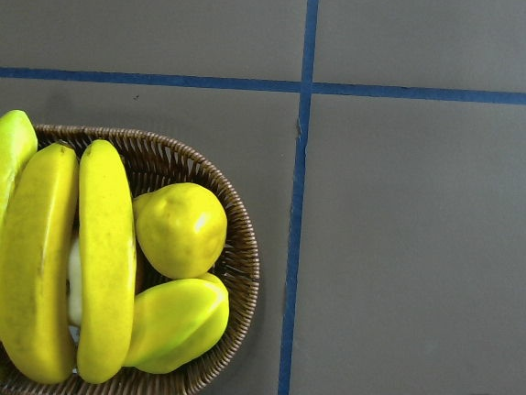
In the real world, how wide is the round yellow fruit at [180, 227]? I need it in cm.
6.6 cm.
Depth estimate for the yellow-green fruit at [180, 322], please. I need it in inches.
12.4 in.
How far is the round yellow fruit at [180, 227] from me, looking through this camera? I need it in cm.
30.6 cm.
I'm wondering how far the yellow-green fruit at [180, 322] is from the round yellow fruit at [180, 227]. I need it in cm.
7.1 cm.
